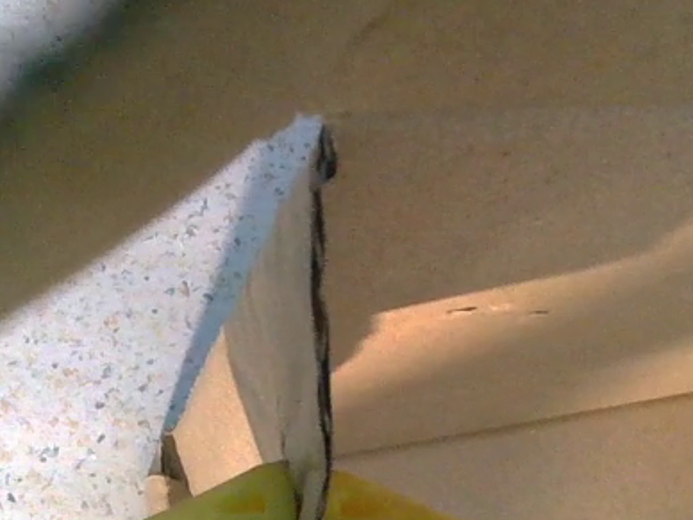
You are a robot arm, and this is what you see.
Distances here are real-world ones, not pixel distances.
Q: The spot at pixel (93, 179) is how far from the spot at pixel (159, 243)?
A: ~3.6 centimetres
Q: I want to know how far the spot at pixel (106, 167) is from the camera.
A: It's roughly 26.6 centimetres from the lens.
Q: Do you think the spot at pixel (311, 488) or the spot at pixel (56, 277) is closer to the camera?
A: The spot at pixel (311, 488) sits closer.
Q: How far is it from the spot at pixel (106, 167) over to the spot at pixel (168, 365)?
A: About 8.2 centimetres, straight-line.
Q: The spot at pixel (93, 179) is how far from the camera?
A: 26.2 centimetres or so.
